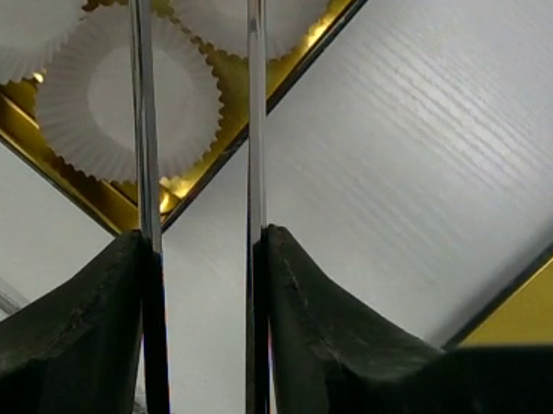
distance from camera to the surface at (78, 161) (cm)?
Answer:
25.0 centimetres.
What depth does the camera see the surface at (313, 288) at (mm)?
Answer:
103 millimetres.
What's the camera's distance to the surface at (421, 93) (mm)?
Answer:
278 millimetres.
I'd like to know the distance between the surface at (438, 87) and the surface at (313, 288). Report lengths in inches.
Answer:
7.9 inches.
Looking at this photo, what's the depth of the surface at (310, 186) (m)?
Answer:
0.289 metres.
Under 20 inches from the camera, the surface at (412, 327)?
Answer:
Yes.
